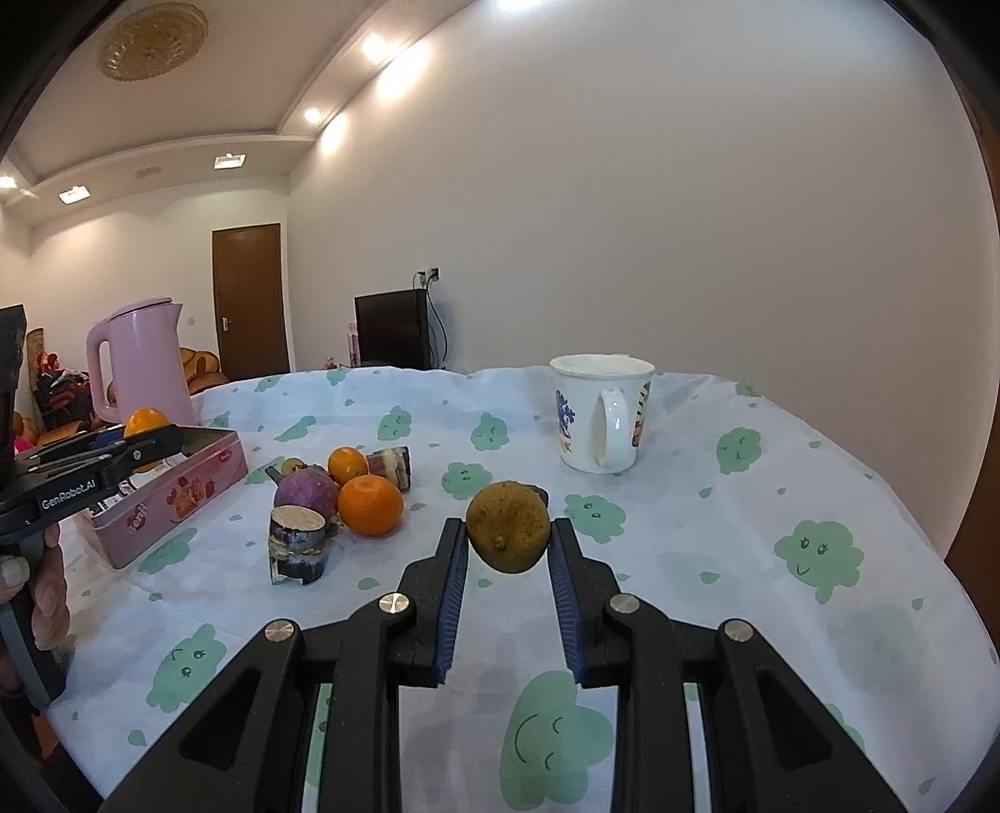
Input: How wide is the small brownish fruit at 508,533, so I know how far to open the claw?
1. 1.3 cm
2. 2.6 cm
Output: 2
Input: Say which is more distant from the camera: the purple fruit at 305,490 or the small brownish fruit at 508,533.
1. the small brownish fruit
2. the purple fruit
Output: 2
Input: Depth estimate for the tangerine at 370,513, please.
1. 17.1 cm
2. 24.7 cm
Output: 2
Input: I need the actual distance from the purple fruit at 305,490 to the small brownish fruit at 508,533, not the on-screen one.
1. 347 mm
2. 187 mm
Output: 2
